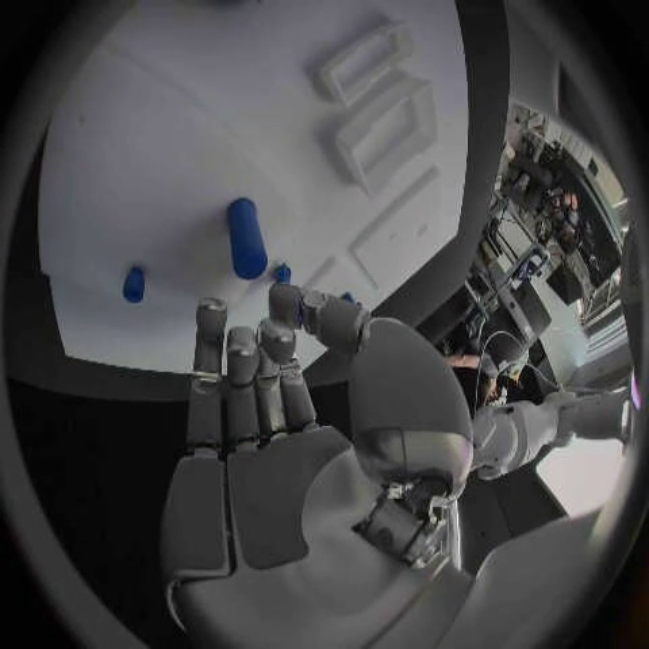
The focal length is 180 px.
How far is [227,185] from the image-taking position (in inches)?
3.10

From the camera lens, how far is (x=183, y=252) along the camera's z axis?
0.295 feet

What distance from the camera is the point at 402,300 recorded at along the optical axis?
372mm

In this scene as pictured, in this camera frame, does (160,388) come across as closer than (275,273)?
No

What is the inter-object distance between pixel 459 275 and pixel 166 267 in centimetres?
64.4

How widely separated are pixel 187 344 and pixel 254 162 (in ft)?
0.53

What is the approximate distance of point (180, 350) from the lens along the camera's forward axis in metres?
0.17

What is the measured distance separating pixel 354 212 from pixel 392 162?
0.05 m

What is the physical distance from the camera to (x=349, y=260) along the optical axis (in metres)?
0.19

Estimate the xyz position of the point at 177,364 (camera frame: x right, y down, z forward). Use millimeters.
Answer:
(-171, 39, 178)

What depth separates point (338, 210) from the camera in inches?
5.34

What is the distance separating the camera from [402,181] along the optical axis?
136 millimetres

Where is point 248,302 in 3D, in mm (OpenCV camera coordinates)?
(-68, -17, 166)

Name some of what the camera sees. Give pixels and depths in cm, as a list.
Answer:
- blue cylinder (244, 237): 7.4 cm

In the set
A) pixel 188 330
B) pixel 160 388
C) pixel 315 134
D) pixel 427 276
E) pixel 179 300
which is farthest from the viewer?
pixel 427 276

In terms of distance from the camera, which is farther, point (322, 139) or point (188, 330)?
point (188, 330)

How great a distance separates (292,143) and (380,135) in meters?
0.06

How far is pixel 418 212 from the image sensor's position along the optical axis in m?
0.16
